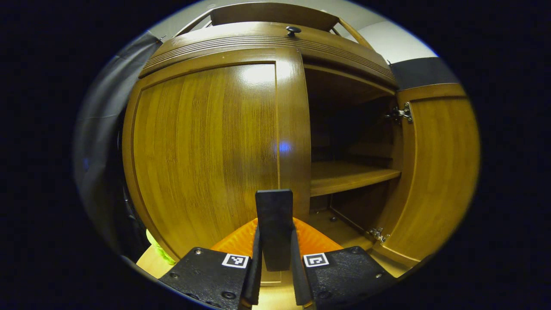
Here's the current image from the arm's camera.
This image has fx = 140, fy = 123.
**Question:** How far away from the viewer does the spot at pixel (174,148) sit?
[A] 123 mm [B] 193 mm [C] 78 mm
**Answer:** [A]

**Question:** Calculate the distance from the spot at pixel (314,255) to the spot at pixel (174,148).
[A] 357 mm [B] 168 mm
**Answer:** [B]

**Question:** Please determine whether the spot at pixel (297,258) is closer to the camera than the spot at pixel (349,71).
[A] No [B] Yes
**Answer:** [B]

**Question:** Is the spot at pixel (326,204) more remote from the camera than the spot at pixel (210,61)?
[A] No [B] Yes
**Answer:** [B]

